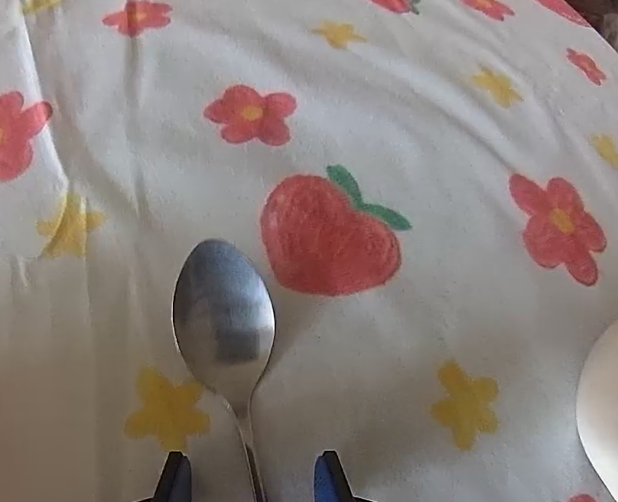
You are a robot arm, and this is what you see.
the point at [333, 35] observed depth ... 0.22 m.
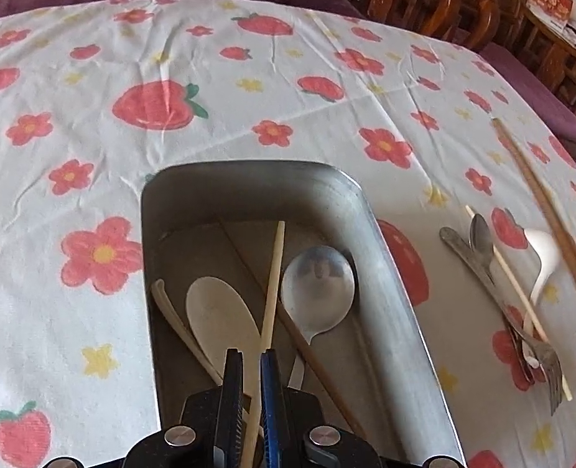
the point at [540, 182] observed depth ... 0.41 m.
